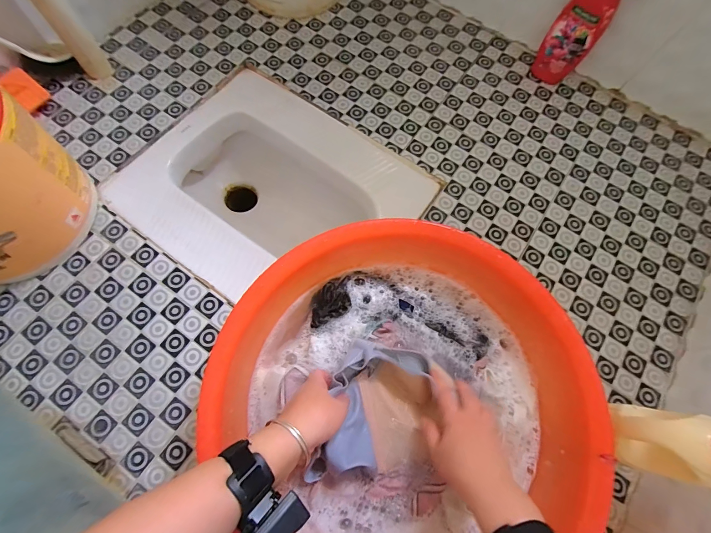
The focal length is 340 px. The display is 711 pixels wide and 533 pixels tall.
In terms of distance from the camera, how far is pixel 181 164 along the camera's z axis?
64.1 centimetres

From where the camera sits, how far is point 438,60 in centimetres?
75.0

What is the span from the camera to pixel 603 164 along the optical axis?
677 mm

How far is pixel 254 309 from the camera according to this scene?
407 millimetres

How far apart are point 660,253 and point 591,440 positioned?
0.421 meters

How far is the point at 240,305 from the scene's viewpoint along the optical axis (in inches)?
15.78

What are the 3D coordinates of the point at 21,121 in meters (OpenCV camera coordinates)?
(-0.430, -0.187, 0.426)

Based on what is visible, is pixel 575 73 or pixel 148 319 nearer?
pixel 148 319

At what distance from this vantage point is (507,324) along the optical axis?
0.499 m

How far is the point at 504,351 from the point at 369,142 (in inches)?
17.61

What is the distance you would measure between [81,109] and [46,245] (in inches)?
12.87

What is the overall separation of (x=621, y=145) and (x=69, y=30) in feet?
3.550

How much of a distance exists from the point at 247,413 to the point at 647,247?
72.7 cm

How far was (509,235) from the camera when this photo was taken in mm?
617

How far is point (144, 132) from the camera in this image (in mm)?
643

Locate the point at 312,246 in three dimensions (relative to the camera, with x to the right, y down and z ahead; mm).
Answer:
(-56, -25, 432)

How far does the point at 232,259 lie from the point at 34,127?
1.031 feet

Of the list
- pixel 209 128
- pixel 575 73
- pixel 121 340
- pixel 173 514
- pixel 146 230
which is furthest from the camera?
pixel 575 73

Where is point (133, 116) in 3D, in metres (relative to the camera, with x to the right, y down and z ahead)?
(-0.436, -0.294, 0.655)

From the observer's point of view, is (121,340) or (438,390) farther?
(121,340)

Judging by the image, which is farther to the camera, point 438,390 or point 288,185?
point 288,185

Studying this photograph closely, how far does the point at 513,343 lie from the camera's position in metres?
0.493

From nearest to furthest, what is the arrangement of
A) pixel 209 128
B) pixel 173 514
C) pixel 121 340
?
pixel 173 514, pixel 121 340, pixel 209 128
